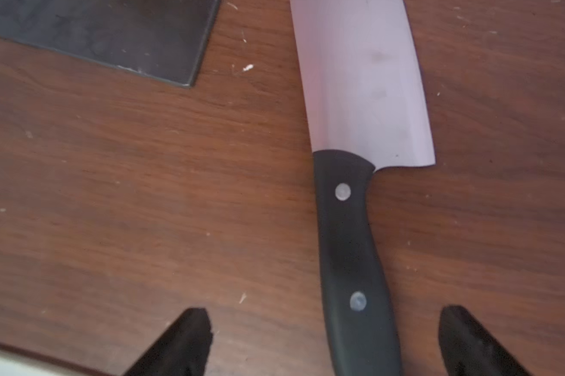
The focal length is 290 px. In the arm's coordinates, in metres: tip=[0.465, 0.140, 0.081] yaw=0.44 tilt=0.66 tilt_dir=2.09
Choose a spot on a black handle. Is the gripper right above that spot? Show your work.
Black handle: pixel (361, 330)
Spot straight below the gripper: (321, 282)
Offset right in the picture ≈ 0.019 m
Offset up in the picture ≈ -0.019 m
Picture right, in the arm's axes = (cos(yaw), sin(yaw)) = (cos(0.44), sin(0.44)) = (0.905, 0.426)
Picture up, in the arm's axes = (-sin(yaw), cos(yaw)) = (-0.426, 0.905)
Move = offset right * picture right + offset up * picture up = 0.019 * (0.905, 0.426) + (-0.019) * (-0.426, 0.905) = (0.025, -0.009) m
Target = tip + move = (0.465, 0.140) + (0.025, -0.009) = (0.490, 0.131) m
Distance to move = sqrt(0.025^2 + (-0.009)^2) = 0.027 m
Lined up (within 0.02 m)? 0.027 >= 0.02, so no
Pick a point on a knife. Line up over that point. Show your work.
Knife: pixel (370, 133)
Spot straight below the gripper: (321, 282)
Offset right in the picture ≈ 0.027 m
Offset up in the picture ≈ 0.070 m
Picture right, in the arm's axes = (cos(yaw), sin(yaw)) = (cos(0.44), sin(0.44)) = (0.905, 0.426)
Picture up, in the arm's axes = (-sin(yaw), cos(yaw)) = (-0.426, 0.905)
Move = offset right * picture right + offset up * picture up = 0.027 * (0.905, 0.426) + 0.070 * (-0.426, 0.905) = (-0.005, 0.075) m
Target = tip + move = (0.465, 0.140) + (-0.005, 0.075) = (0.460, 0.215) m
Distance to move = sqrt((-0.005)^2 + 0.075^2) = 0.075 m
Lined up before moving (within 0.02 m)? 0.075 >= 0.02, so no
